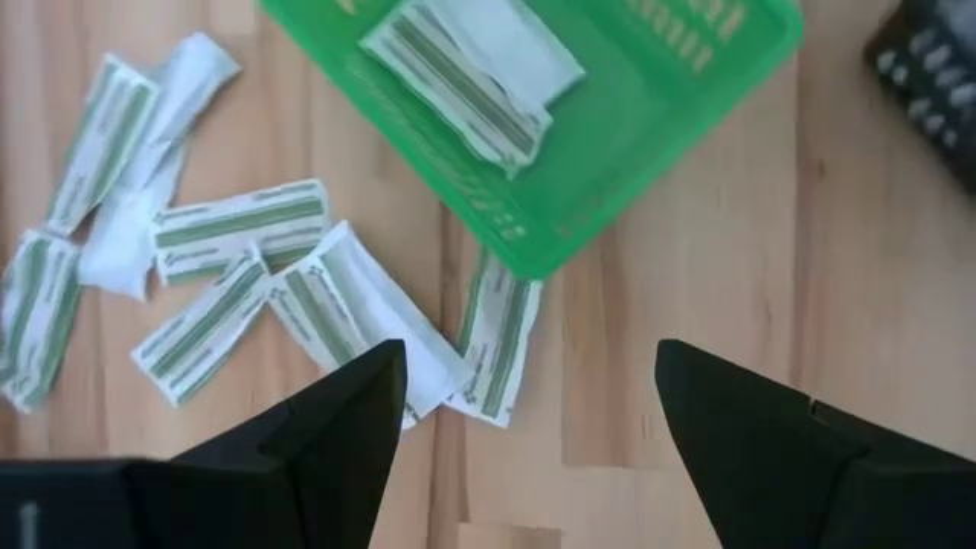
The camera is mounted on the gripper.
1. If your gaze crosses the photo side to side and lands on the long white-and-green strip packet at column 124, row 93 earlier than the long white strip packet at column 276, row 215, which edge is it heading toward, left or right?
right
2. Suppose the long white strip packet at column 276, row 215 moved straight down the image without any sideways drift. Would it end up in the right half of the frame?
no
